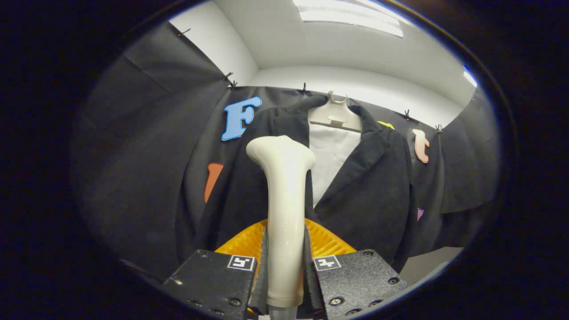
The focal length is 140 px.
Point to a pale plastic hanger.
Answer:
(335, 116)

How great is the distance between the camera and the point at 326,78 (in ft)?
4.474

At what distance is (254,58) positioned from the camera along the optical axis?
1561mm

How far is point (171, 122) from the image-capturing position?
1.725 feet

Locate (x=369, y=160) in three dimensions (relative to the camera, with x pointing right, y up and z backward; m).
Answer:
(0.142, 0.004, -0.222)

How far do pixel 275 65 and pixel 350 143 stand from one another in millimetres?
2237

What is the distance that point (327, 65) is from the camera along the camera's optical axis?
1518mm

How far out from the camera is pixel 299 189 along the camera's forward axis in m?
0.131

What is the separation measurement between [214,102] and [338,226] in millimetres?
1053

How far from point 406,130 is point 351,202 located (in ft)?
2.998

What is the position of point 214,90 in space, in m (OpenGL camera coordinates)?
(-0.531, 0.589, -0.798)

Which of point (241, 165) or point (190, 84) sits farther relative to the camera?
point (190, 84)

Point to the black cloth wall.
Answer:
[146,147]

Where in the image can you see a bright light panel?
[351, 15]

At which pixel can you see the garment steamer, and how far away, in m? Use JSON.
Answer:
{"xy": [284, 208], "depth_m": 0.116}

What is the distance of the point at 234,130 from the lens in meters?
0.764

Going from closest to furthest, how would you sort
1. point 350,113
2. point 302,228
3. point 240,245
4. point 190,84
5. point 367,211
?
point 240,245 → point 302,228 → point 367,211 → point 350,113 → point 190,84

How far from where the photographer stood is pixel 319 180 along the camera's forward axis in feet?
0.780

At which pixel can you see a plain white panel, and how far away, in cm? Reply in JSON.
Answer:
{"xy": [333, 156], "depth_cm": 25.8}

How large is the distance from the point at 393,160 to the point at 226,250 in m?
0.316

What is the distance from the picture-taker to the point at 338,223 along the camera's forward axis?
0.194 meters

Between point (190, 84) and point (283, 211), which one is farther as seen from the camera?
point (190, 84)
